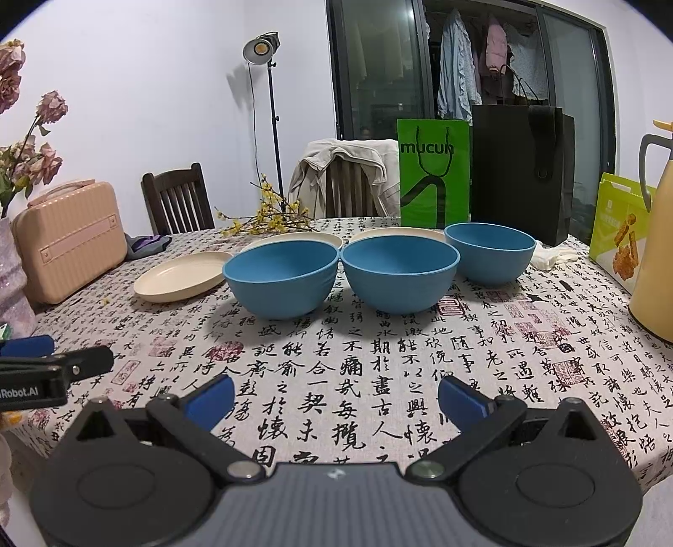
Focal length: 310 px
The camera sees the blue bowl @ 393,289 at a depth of 34 centimetres.
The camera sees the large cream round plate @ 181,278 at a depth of 56 centimetres.
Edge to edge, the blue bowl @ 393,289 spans 13 centimetres.
